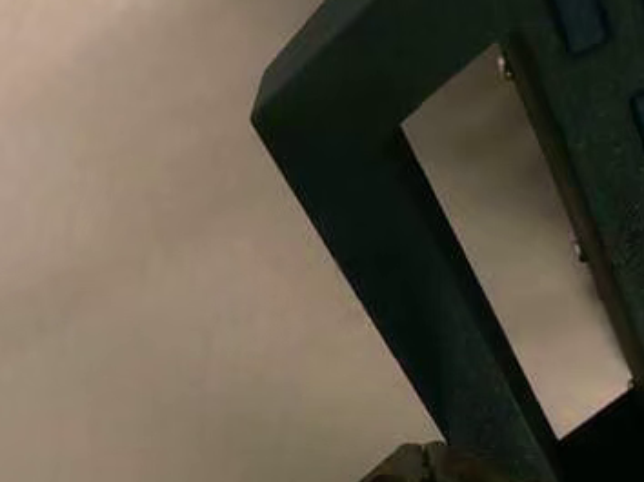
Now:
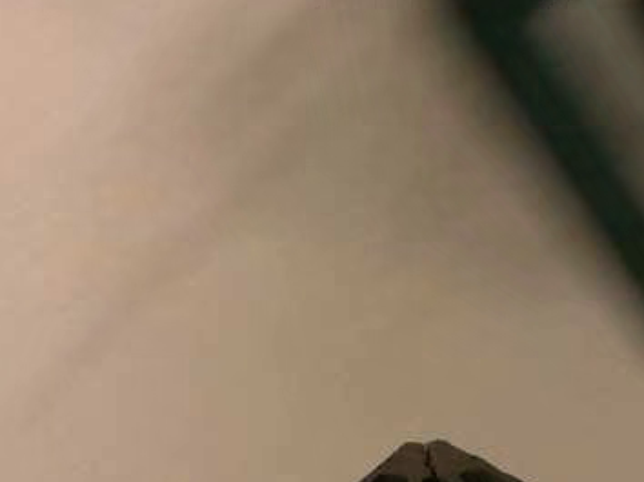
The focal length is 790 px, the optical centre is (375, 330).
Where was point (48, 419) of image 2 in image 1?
[220, 47]
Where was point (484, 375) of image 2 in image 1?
out of view
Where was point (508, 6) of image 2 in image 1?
moved
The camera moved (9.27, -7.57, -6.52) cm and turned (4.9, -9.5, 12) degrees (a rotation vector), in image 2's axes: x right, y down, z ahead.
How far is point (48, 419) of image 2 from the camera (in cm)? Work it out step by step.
In image 1: (220, 47)
Lens distortion: small
Without the rotation = (220, 47) rotated by (-4.9, 9.5, -12) degrees = (309, 149)
Disparity in y = 149 - 419 = -270 px
Pixels from centre = 149 - 330 = -181 px
Depth = (focal length * move down - pixels from centre * move ahead) / disparity = (790 * (-7.57) - (-181) * (-6.52)) / (-270) = (-5980.3 - 1180.12) / (-270) = -7160.42 / (-270) = 26.5 cm
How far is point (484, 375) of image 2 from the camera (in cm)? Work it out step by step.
In image 1: out of view, so can't triangulate
Estimated depth: about 25.4 cm
